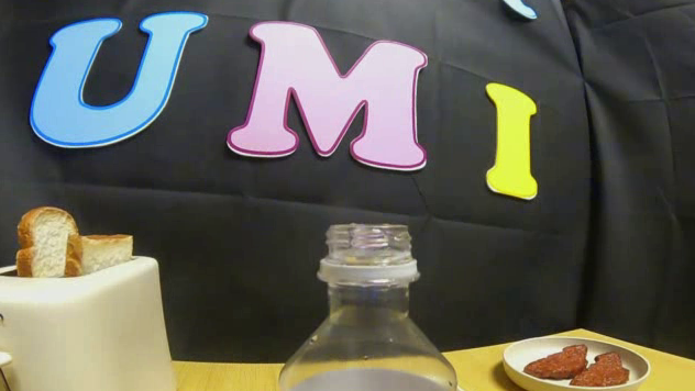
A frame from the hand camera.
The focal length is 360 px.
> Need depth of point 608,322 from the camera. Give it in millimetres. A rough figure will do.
748 mm from the camera.
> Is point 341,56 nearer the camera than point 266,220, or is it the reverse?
Point 266,220 is nearer the lens.
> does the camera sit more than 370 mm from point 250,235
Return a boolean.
true
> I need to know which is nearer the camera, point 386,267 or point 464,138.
Point 386,267 sits closer.
